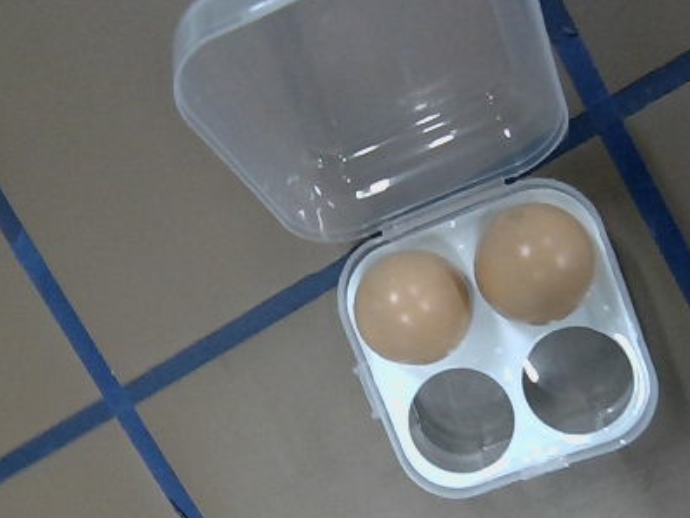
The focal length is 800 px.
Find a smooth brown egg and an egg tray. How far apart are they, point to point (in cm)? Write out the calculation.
Smooth brown egg: pixel (412, 308), depth ≈ 26.9 cm
Egg tray: pixel (527, 400), depth ≈ 30.1 cm
Gap across the image ≈ 5.3 cm
Depth gap = 30.1 − 26.9 = 3.2 cm
Distance = √(gap across the image² + depth gap²) = √(5.3² + 3.2²) = 6.2 cm
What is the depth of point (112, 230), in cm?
33.9
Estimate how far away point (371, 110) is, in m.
0.314
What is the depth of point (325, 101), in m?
0.315
